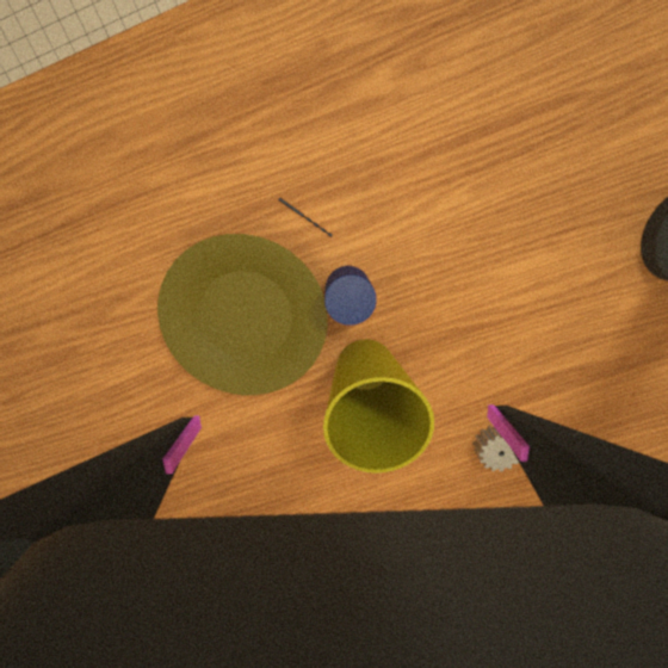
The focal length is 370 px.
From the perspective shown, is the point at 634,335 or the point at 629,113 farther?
the point at 634,335

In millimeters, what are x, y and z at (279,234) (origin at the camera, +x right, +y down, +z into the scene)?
(-49, -90, 335)

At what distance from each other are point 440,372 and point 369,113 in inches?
9.79

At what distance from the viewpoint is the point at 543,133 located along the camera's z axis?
0.31 m

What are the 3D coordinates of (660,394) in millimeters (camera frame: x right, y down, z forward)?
(349, 64, 395)

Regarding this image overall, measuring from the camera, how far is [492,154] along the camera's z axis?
0.32m

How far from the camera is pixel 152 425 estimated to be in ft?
1.31

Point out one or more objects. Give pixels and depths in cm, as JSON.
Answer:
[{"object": "plate", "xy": [242, 314], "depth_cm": 35.5}, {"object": "cup", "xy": [375, 410], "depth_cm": 35.1}, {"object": "cylinder", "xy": [350, 296], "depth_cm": 30.4}, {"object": "gear", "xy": [493, 450], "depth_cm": 39.2}]

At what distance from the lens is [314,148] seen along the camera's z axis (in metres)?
0.31

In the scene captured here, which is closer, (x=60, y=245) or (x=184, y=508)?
(x=60, y=245)

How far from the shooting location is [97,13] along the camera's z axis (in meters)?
0.94

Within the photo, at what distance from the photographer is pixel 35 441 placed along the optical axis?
404 millimetres

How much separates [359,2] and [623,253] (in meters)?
0.31

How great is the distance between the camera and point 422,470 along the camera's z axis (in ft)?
1.39

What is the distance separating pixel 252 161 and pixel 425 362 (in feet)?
0.81

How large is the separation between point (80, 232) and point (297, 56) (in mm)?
239

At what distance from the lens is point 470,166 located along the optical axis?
0.32 metres

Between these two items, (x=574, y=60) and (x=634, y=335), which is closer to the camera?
(x=574, y=60)
